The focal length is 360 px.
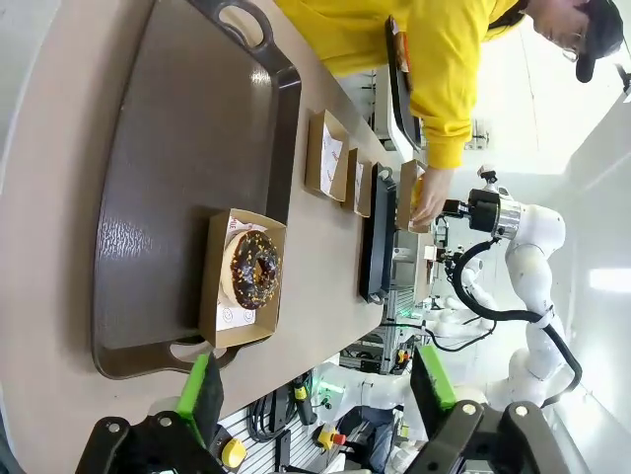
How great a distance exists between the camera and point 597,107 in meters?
3.053

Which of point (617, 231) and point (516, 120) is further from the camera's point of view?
point (516, 120)

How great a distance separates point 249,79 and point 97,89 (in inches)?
9.02

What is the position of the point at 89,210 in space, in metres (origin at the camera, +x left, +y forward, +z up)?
(0.177, 0.241, 0.024)

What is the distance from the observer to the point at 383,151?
110.8cm

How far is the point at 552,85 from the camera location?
3.594m

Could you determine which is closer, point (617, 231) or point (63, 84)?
point (63, 84)

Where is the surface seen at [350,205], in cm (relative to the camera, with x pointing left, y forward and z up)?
(-7.7, 76.9, 7.7)

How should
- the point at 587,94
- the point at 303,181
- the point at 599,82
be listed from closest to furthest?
the point at 303,181, the point at 599,82, the point at 587,94

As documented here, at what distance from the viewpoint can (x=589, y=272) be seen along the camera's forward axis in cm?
299.6

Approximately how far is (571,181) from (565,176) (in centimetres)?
16.3

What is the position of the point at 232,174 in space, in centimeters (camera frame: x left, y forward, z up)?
(9.7, 40.9, 7.9)

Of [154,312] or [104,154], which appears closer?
[104,154]

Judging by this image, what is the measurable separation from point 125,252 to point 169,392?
0.505ft

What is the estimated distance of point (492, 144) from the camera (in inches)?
163.27

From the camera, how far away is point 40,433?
0.612ft

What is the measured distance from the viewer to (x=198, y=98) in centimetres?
34.4

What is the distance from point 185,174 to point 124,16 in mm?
170

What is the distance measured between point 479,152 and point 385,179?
3800 millimetres

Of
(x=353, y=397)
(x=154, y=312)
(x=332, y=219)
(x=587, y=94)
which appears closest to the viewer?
(x=154, y=312)

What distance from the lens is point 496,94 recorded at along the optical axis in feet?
13.330

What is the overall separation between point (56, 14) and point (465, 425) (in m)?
0.344

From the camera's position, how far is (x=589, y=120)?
129.78 inches
